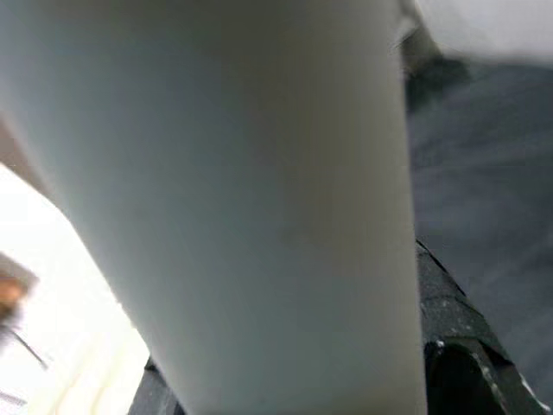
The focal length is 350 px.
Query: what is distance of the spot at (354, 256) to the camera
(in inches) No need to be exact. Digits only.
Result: 2
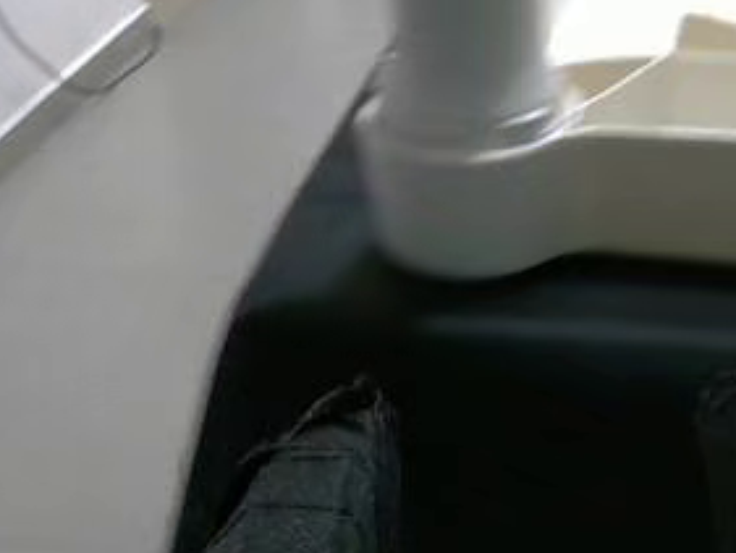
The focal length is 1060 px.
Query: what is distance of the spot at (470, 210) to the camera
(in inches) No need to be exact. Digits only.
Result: 9
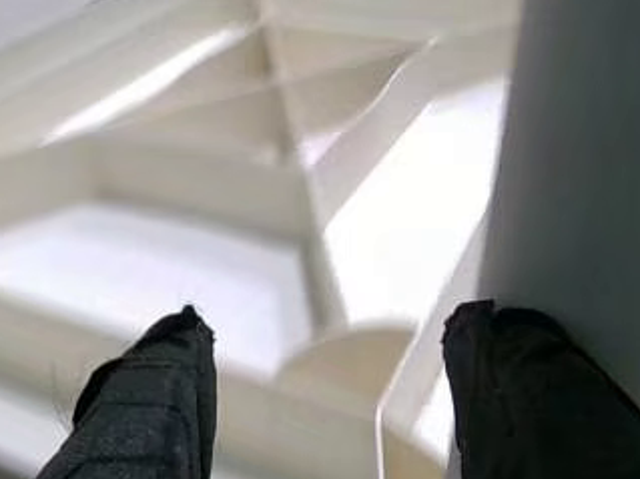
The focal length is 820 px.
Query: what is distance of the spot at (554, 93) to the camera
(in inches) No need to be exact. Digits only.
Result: 3
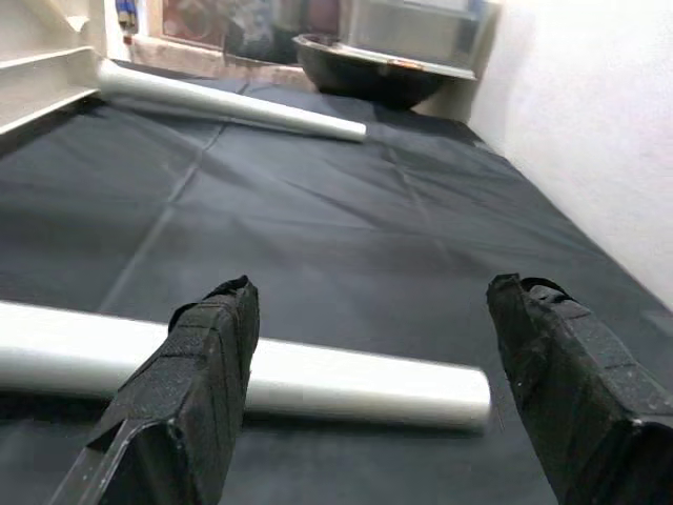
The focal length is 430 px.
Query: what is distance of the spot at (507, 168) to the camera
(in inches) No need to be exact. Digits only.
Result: 28
